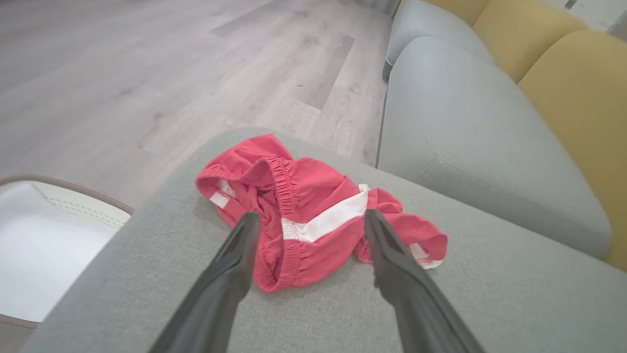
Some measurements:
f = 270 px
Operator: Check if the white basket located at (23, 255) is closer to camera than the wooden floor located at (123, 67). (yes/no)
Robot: yes
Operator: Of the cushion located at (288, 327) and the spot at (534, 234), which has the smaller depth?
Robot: the cushion located at (288, 327)
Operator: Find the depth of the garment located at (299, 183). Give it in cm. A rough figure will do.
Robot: 27 cm
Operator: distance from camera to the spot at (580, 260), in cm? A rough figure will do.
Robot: 44 cm
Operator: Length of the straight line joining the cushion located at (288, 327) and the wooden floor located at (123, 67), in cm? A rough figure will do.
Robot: 122 cm
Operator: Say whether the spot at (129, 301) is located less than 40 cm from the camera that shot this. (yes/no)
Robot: yes
